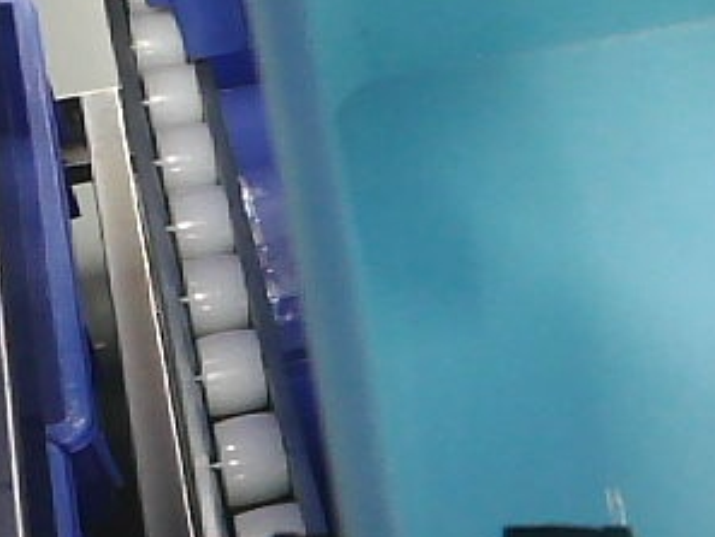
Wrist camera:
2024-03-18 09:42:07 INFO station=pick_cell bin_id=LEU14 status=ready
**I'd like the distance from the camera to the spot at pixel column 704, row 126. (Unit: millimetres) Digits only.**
218

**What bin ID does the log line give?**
LEU14

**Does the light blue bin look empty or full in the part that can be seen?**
It looks empty

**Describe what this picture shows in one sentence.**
A close view looks past a light blue plastic bin at a row of white rollers held between dark rails, with darker blue bins on either side of the rails.

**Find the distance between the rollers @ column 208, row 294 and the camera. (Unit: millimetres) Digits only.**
468

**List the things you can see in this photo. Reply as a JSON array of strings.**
["light blue bin", "row of white rollers", "dark roller rails", "metal strip", "dark blue bins", "black gripper tips"]

